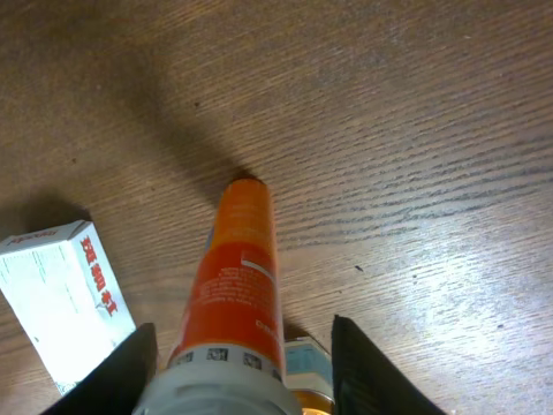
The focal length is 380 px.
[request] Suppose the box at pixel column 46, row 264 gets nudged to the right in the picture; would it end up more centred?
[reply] Yes.
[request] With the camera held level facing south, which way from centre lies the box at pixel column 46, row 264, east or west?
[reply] East.
